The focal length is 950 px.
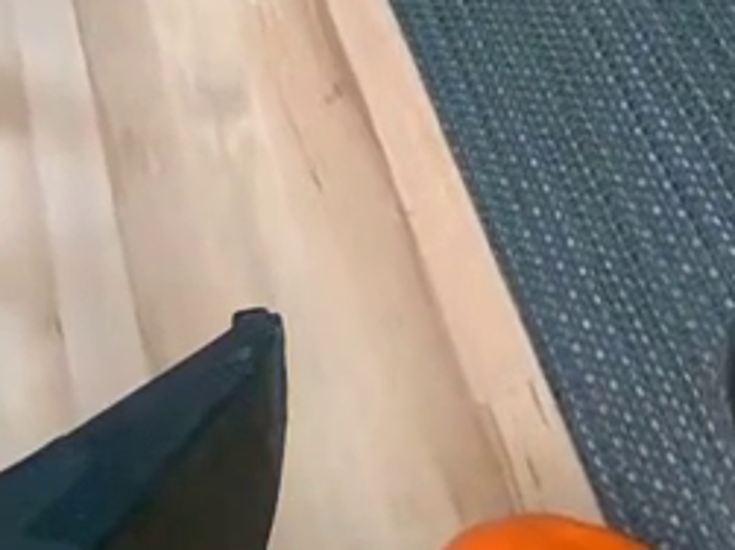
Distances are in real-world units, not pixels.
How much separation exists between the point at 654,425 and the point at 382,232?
122 mm

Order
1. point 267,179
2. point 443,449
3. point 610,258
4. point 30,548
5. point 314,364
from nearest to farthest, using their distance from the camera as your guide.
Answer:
point 30,548
point 610,258
point 443,449
point 314,364
point 267,179

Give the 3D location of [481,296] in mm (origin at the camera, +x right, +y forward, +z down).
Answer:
(39, 320, 7)

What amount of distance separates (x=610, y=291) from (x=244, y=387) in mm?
223

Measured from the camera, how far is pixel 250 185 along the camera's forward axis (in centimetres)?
39.3

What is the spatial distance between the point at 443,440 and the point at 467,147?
0.10 meters

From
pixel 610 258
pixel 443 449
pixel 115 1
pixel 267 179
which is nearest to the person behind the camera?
pixel 610 258

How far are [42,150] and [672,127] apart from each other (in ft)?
1.06

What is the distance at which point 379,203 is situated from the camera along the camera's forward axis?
353mm

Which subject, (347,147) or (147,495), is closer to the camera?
(147,495)

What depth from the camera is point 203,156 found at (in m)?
0.41

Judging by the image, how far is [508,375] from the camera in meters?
0.31

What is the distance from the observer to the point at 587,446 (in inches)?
11.38

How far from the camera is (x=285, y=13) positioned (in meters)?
0.40

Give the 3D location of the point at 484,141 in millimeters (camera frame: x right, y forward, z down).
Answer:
(42, 329, -47)

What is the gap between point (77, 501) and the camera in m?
0.07

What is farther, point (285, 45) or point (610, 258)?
point (285, 45)

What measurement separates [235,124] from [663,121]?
188 mm

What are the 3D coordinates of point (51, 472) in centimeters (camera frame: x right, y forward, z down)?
(-2.2, 7.1, 1.4)

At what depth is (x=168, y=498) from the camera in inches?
2.83

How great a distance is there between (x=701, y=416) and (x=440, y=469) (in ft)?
0.29

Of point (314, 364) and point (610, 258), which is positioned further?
point (314, 364)

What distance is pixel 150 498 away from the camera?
0.07 meters
